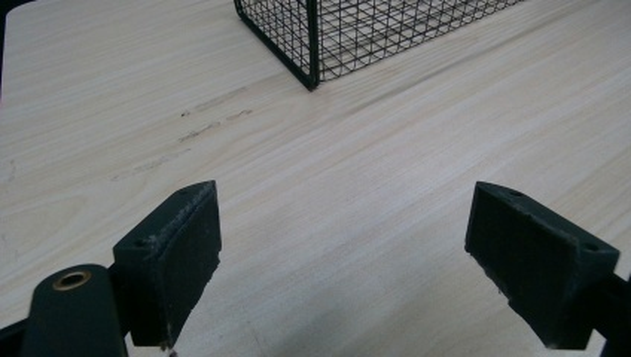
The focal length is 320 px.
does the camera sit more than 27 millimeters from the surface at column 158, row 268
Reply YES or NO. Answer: YES
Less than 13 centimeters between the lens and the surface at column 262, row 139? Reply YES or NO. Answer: NO
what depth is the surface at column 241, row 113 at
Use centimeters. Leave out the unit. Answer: 23.0
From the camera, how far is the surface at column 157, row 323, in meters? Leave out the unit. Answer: 0.067
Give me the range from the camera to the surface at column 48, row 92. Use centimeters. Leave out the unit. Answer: 26.6
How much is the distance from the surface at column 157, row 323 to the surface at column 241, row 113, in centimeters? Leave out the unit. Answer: 18.1
